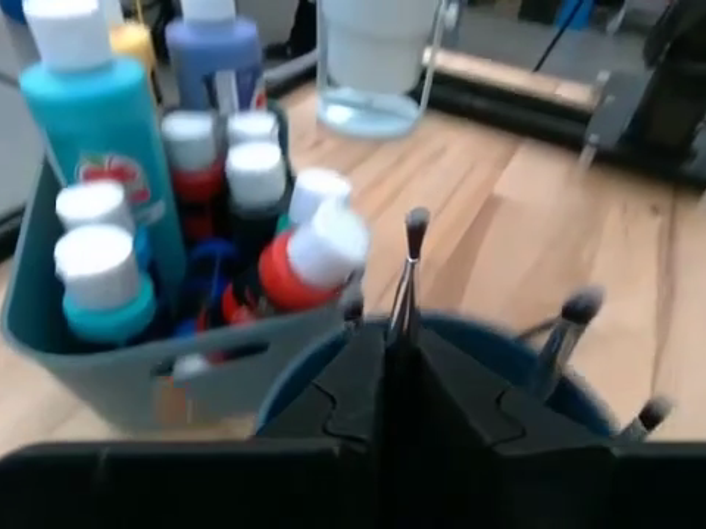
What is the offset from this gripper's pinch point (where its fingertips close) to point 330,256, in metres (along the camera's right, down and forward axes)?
(-0.019, -0.023, 0.067)

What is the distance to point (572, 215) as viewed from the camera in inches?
15.33

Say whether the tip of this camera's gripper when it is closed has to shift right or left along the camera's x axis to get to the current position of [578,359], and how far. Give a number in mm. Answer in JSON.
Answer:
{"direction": "right", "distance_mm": 124}

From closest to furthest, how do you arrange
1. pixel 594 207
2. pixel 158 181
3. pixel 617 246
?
pixel 158 181 → pixel 617 246 → pixel 594 207

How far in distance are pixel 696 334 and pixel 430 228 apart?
188mm

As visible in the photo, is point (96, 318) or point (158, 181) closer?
point (96, 318)

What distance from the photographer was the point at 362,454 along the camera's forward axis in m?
0.06

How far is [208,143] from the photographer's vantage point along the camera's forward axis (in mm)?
254

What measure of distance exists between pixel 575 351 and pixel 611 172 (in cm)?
23.6

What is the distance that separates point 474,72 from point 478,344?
0.51 m

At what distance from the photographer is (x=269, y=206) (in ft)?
0.78

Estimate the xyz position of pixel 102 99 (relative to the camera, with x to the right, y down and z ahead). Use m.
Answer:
(-0.104, -0.069, 0.197)

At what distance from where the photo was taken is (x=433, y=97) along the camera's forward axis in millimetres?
507

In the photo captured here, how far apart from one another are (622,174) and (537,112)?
0.11 meters

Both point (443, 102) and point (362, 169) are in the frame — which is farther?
point (443, 102)

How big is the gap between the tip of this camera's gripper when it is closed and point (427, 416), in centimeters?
2.5

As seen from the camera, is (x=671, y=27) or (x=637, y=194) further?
(x=637, y=194)

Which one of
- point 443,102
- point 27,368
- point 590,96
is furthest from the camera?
point 590,96

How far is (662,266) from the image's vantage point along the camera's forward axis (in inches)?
13.70

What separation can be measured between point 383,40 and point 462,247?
19.0 cm

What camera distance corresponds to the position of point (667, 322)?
307 mm

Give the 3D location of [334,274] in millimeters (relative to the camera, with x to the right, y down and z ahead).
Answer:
(-7, 4, 180)

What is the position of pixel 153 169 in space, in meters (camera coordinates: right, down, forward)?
(-0.096, -0.046, 0.229)

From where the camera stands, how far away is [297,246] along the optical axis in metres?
0.18

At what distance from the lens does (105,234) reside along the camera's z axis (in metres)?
0.18

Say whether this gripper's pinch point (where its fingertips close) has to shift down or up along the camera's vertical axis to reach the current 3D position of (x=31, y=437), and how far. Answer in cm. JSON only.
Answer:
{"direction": "down", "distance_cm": 6.3}

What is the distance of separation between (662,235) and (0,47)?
3.50 m
